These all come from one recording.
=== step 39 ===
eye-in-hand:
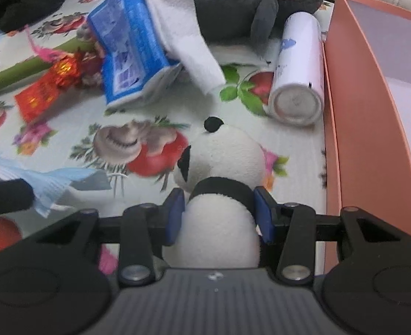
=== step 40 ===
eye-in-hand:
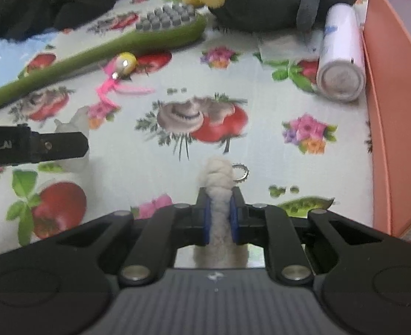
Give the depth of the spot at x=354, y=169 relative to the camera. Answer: 238 mm
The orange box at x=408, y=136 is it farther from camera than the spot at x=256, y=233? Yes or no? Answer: yes
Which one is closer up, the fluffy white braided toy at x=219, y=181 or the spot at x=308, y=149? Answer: the fluffy white braided toy at x=219, y=181
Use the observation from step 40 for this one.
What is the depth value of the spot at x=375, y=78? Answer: 258 mm
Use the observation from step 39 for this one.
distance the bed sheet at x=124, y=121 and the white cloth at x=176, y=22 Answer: 127 mm
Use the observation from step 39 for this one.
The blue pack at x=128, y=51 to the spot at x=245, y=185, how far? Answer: 235 mm
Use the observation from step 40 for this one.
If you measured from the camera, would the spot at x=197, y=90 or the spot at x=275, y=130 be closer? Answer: the spot at x=275, y=130
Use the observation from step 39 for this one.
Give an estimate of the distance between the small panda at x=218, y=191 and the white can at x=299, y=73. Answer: 193 mm
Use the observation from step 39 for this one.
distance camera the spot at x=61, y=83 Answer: 281 mm
